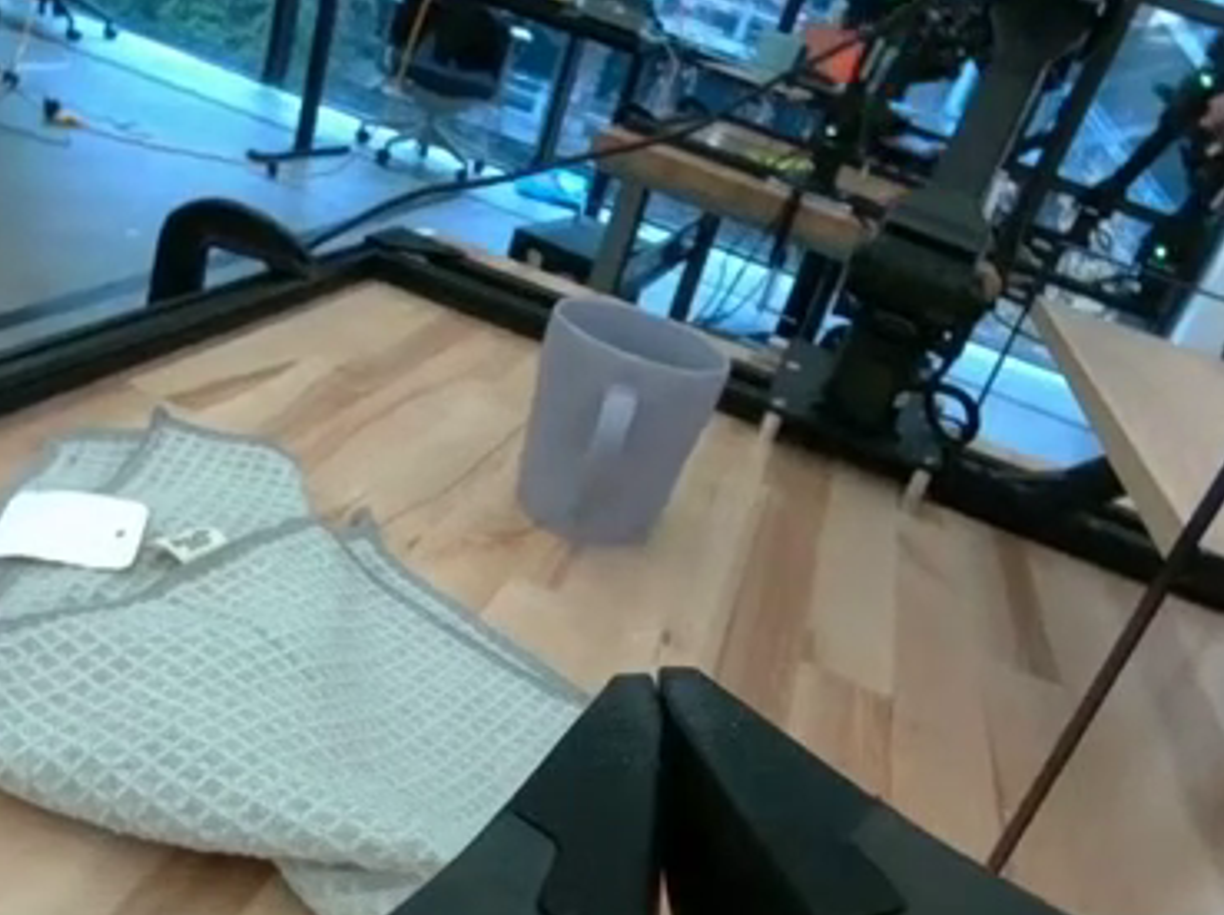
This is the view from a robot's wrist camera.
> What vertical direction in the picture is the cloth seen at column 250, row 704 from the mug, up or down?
down
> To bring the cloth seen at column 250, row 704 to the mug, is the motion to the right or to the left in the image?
right
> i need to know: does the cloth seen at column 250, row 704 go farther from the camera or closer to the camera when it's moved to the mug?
farther
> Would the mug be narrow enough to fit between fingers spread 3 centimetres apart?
No.
